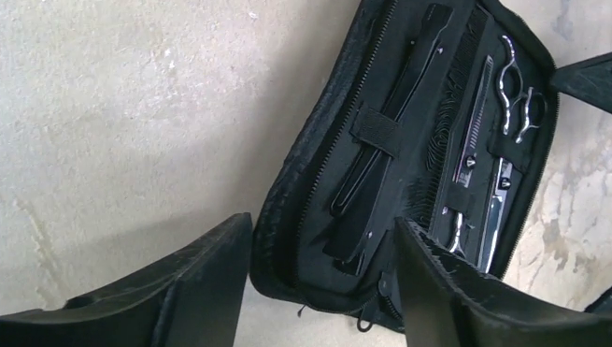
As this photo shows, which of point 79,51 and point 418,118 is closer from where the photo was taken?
point 79,51

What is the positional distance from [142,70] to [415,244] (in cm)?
12.6

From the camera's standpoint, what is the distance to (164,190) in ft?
0.565

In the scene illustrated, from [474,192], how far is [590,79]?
0.103 m

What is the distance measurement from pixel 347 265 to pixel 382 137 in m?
0.063

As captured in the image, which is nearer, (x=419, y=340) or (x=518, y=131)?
(x=419, y=340)

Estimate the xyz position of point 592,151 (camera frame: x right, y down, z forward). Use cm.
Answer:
(25.4, -2.0, 33.0)

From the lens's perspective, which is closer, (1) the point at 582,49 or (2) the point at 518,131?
(2) the point at 518,131

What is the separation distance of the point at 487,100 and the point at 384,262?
0.412 feet

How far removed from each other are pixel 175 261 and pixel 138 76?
9.3 centimetres

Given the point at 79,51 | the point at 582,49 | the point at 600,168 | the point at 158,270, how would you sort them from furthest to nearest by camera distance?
the point at 600,168 → the point at 582,49 → the point at 79,51 → the point at 158,270

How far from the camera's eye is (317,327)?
21.1cm

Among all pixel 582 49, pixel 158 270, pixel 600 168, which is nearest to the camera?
pixel 158 270

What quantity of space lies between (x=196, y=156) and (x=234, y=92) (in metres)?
0.033

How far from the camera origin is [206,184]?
0.180 m

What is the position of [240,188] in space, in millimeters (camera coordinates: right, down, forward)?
(-29, 7, 187)

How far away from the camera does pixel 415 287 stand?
104 mm

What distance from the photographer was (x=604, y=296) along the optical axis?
354 millimetres

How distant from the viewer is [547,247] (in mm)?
306

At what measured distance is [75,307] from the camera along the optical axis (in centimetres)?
7.3

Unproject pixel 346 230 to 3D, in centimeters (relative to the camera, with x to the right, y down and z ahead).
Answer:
(1.9, 2.6, 18.6)

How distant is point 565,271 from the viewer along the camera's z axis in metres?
0.321

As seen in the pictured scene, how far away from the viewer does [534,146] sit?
0.887ft
